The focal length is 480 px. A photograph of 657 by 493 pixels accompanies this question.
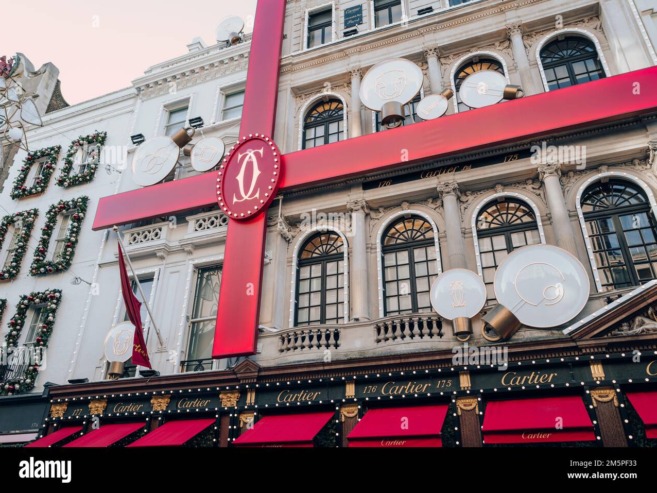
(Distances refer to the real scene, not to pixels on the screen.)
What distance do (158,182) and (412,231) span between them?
10.3m

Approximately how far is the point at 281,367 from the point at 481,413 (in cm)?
527

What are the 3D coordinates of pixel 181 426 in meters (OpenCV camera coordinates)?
(-4.22, 5.18, 13.75)

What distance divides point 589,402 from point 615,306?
84.1 inches

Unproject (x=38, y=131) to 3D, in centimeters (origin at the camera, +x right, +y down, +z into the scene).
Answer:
(-1497, -593, 2475)

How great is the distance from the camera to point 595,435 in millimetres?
9881

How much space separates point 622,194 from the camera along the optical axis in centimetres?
1316

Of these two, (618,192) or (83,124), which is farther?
(83,124)

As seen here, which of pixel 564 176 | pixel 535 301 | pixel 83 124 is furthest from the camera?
pixel 83 124

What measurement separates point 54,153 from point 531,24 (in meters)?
21.5

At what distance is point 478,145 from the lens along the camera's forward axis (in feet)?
46.4

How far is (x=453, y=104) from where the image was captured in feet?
53.2

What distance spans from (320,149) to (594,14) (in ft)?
32.9

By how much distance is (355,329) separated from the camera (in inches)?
523

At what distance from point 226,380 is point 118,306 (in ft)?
20.7

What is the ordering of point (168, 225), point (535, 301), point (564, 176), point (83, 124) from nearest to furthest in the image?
point (535, 301), point (564, 176), point (168, 225), point (83, 124)

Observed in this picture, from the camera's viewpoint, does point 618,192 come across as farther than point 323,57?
No

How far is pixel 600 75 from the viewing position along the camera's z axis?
14.9m

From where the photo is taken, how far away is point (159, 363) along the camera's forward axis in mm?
15674

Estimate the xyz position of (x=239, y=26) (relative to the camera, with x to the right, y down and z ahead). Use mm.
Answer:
(-4217, -10464, 22746)

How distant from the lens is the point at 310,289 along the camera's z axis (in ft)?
51.1

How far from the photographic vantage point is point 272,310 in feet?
48.9

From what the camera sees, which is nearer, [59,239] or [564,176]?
[564,176]
